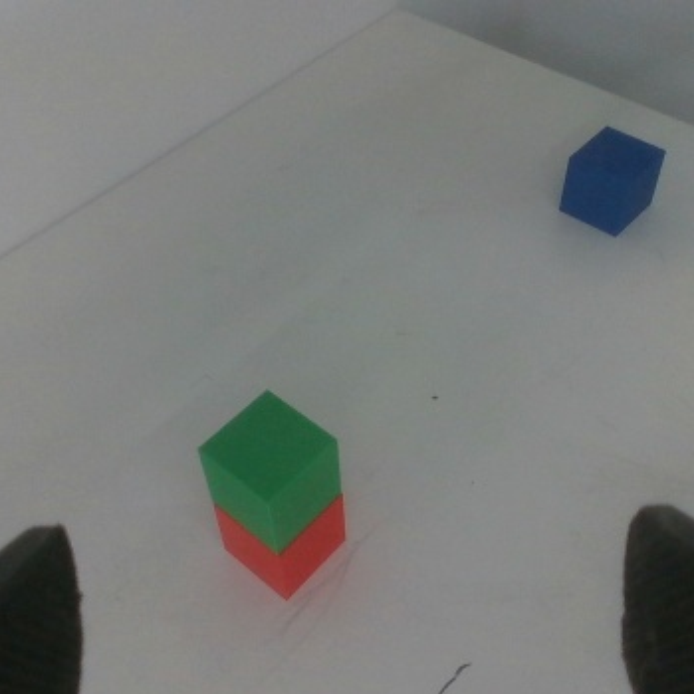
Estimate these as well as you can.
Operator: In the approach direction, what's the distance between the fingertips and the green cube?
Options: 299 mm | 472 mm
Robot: 299 mm
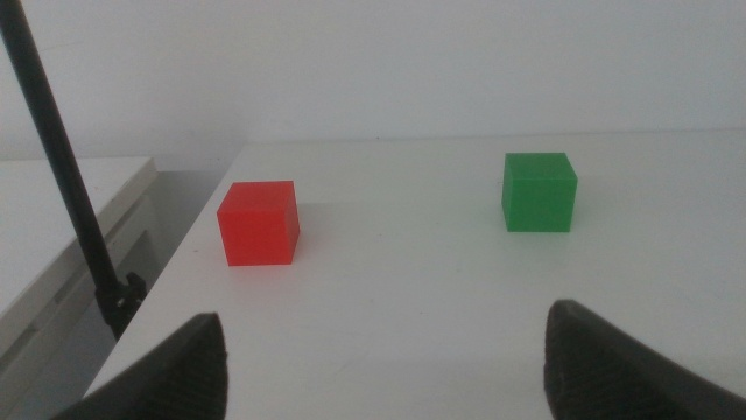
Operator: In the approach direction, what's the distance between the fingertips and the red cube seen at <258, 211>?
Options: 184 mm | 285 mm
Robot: 285 mm
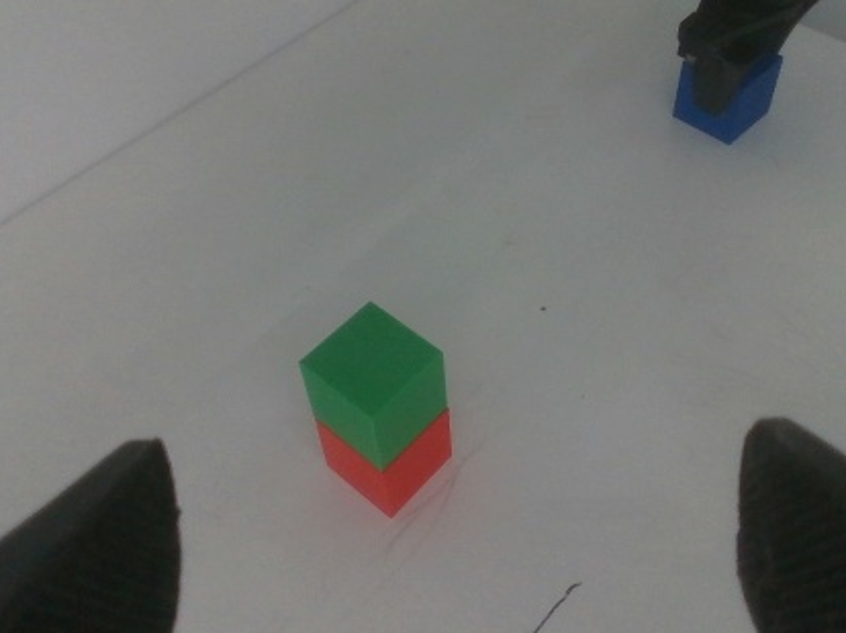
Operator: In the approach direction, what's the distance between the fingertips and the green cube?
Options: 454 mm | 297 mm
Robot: 297 mm
